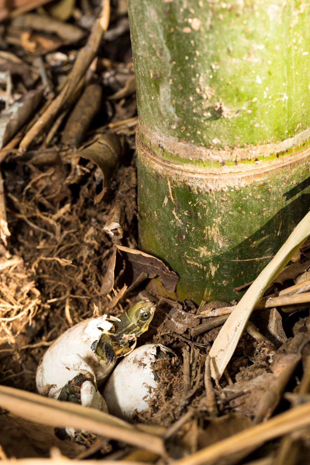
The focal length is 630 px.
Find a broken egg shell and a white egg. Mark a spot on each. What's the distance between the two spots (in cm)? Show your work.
Broken egg shell: at (132, 382), depth ≈ 20.1 cm
White egg: at (73, 357), depth ≈ 20.3 cm
Difference across the image ≈ 2.1 cm
Depth difference = 20.3 - 20.1 = 0.2 cm
Distance = √(difference across the image² + depth difference²) = √(2.1² + 0.2²) = 2.1 cm
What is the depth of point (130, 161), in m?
0.26
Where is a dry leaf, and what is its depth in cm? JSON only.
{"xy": [136, 270], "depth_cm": 23.7}
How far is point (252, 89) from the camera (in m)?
0.18
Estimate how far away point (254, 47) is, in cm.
17.5
